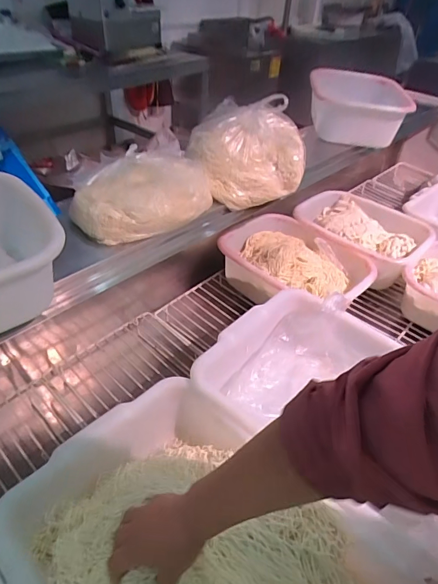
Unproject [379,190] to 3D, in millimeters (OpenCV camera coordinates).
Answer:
(723, -458, 1833)

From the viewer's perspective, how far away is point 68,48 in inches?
83.67

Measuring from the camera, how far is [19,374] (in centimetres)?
90.7

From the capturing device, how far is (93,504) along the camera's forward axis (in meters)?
0.623

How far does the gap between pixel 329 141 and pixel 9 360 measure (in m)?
1.114

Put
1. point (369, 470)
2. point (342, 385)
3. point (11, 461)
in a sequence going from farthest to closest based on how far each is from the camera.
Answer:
point (11, 461) > point (342, 385) > point (369, 470)

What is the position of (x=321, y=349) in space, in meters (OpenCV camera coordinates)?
(0.235, 0.132, 0.936)

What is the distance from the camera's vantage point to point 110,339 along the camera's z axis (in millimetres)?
1016

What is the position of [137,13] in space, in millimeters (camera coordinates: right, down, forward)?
(-413, -1416, 2067)

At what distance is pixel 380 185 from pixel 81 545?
1.781 m

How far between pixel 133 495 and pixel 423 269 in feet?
3.085

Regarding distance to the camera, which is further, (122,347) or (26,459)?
(122,347)

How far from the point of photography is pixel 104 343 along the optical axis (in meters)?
1.004

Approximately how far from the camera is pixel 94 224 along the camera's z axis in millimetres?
768

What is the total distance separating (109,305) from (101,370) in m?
0.174

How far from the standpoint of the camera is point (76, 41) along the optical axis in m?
2.302

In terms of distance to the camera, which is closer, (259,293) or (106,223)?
(106,223)

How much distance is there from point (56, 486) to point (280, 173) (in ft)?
2.584

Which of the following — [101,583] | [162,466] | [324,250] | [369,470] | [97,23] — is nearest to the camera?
[369,470]

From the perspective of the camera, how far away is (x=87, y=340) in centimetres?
101.0

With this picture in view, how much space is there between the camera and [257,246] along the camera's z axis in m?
1.185

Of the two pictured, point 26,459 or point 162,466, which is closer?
point 162,466

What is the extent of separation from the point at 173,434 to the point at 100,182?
51.3cm
